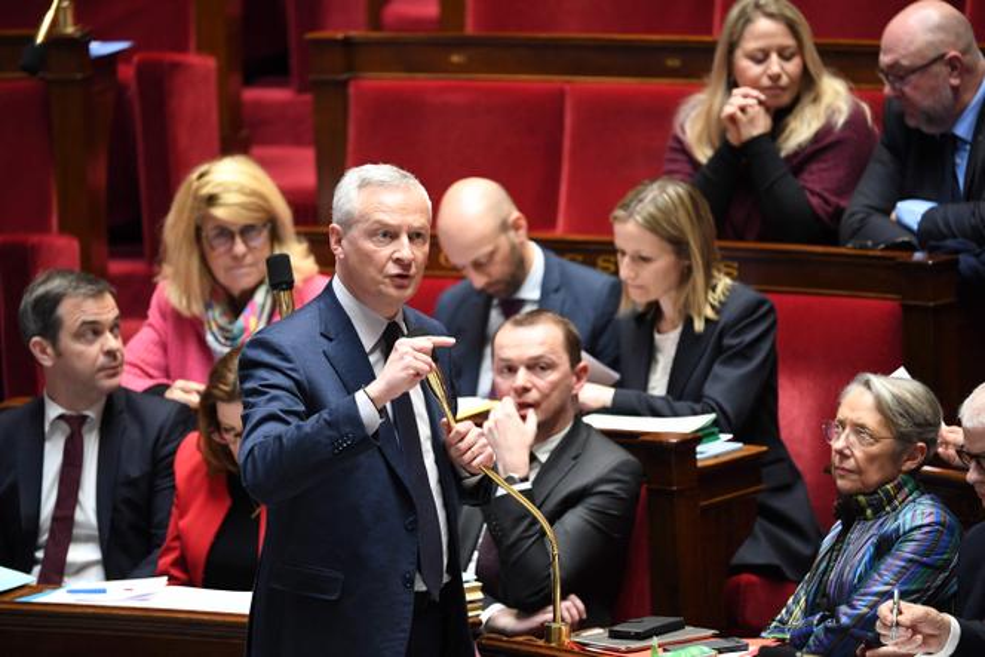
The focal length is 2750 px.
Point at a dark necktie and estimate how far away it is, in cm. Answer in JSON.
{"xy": [416, 479], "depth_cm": 422.7}
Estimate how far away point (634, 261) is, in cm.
544.6
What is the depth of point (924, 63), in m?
5.541
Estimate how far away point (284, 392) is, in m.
4.141
